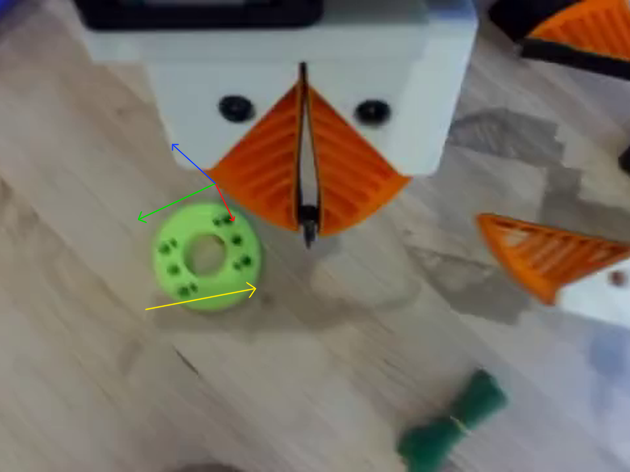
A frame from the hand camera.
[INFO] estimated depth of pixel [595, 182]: 41.7 cm
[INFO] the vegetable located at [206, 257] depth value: 41.9 cm
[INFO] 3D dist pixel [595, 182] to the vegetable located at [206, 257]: 34.4 cm
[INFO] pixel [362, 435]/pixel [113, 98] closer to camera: pixel [362, 435]
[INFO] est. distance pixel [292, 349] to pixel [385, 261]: 10.9 cm
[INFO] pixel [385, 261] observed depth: 41.2 cm
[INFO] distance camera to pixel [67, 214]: 43.5 cm
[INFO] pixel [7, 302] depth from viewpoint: 42.2 cm
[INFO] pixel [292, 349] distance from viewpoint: 40.2 cm
